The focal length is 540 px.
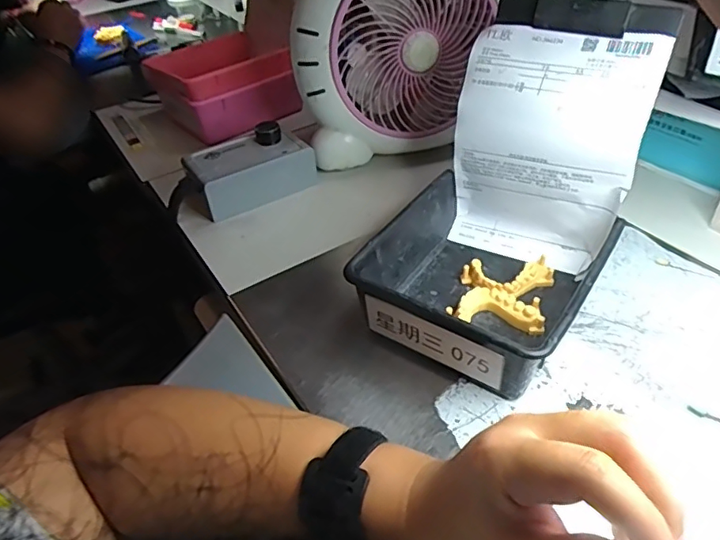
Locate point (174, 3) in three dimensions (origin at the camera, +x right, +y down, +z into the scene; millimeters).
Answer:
(-492, -706, 1422)

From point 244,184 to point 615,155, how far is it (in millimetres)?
370

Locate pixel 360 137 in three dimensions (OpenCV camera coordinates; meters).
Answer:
(0.000, -0.157, 0.636)

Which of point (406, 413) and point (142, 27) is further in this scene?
point (142, 27)

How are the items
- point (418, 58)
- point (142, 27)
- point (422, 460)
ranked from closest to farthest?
point (422, 460), point (418, 58), point (142, 27)

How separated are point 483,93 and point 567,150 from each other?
86 mm

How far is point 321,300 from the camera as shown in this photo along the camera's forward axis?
48.1cm

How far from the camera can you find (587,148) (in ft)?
1.39

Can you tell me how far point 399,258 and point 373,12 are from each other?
0.29 metres

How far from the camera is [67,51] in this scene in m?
0.96

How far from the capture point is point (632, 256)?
50.0 cm

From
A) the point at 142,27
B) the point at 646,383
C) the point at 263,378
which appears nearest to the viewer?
the point at 646,383

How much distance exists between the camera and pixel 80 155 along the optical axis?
3.029 feet

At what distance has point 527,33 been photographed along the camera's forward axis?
1.453ft

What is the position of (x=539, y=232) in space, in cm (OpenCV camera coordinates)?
(16.7, -3.5, 50.0)

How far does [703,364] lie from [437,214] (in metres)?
0.24

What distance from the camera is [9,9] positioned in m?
0.96

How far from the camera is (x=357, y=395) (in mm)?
401

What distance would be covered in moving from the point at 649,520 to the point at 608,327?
262 mm

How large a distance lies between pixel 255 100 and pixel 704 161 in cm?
55.6

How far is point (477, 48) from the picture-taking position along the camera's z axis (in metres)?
0.46

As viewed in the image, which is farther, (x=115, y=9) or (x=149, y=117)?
(x=115, y=9)
